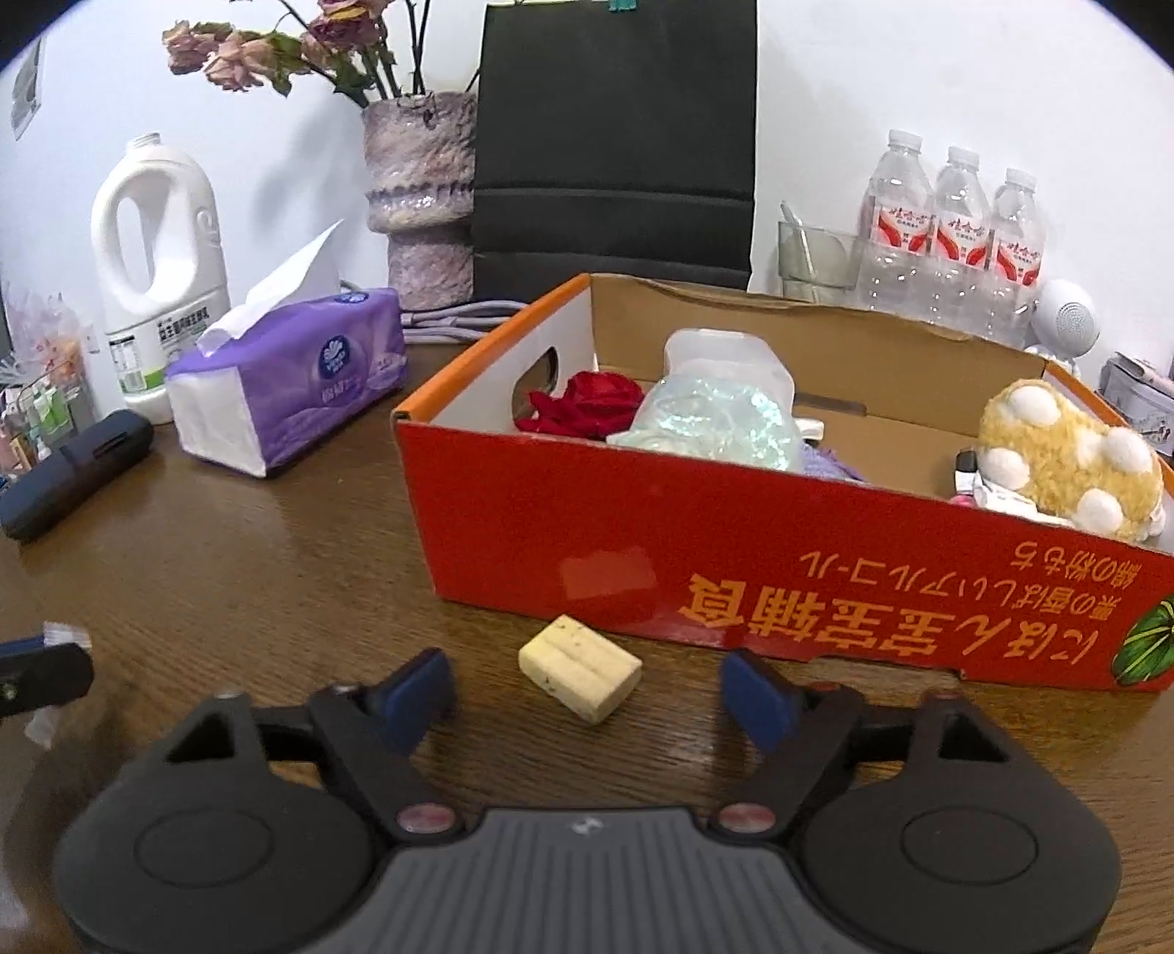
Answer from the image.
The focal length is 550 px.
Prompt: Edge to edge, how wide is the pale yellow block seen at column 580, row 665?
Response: 2.3 centimetres

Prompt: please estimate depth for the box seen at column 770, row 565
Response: 13.9 centimetres

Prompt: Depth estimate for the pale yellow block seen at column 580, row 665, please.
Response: 15.0 centimetres

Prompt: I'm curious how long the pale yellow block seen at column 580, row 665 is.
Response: 3.3 centimetres

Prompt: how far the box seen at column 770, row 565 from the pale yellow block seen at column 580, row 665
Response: 5.9 centimetres

